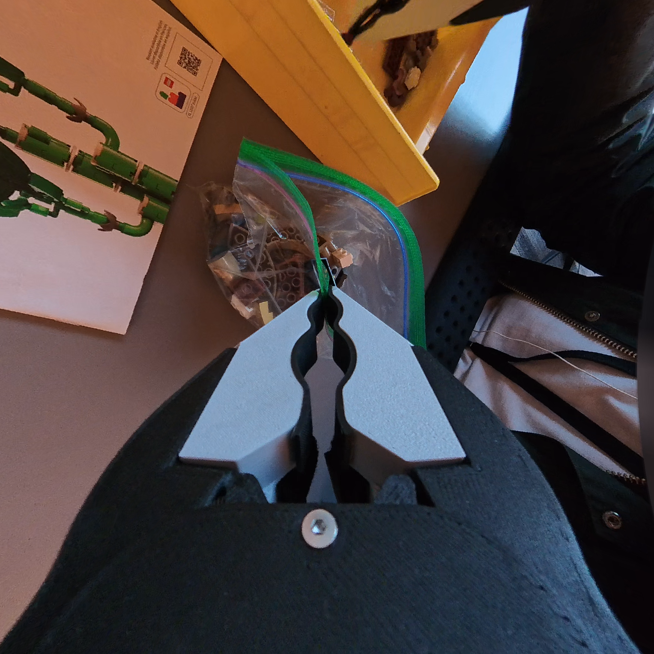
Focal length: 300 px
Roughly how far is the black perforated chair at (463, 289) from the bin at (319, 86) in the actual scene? ~27.2 centimetres
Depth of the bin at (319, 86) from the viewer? ~17.6 centimetres
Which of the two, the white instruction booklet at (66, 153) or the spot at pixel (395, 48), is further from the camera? the spot at pixel (395, 48)
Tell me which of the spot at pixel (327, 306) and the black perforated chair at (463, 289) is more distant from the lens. the black perforated chair at (463, 289)
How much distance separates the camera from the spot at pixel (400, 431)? ~7.1 centimetres
